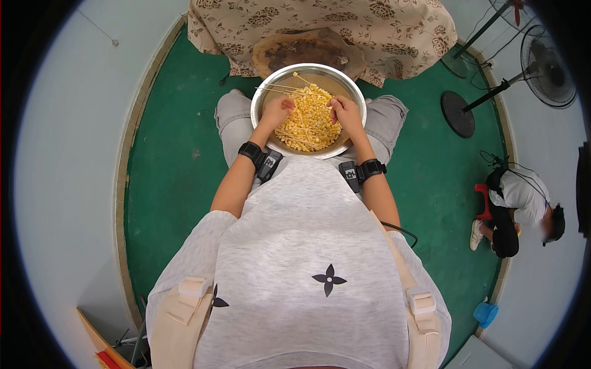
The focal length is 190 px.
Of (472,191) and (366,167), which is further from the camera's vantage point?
(472,191)

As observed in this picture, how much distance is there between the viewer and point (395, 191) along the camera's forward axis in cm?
101.6

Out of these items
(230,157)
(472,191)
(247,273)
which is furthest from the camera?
(472,191)

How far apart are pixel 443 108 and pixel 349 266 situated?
1.497 meters

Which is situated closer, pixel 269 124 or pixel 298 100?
pixel 269 124

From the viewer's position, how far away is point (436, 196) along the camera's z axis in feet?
3.338

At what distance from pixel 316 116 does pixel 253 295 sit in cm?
48.5

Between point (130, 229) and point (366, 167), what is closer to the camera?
point (366, 167)

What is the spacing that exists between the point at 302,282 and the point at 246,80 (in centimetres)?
122.6

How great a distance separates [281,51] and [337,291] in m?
0.883

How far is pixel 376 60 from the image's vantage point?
0.739 m

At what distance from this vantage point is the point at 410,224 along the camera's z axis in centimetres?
100.0

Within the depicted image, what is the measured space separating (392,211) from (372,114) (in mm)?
297

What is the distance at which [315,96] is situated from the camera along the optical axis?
52.7 cm

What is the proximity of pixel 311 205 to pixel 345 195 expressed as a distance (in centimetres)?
7.0

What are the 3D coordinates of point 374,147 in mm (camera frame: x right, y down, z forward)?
(178, -107, 453)

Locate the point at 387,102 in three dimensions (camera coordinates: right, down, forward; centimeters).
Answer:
(26.2, -27.8, 51.8)

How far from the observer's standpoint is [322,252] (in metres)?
0.213

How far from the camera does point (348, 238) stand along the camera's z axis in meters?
0.223

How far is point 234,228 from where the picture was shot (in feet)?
0.803

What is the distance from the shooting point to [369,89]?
1081 millimetres

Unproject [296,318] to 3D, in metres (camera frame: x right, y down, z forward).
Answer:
(-0.008, 0.128, 0.156)

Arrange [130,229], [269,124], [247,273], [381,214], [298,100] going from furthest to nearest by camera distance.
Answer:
[130,229] > [298,100] > [269,124] > [381,214] > [247,273]
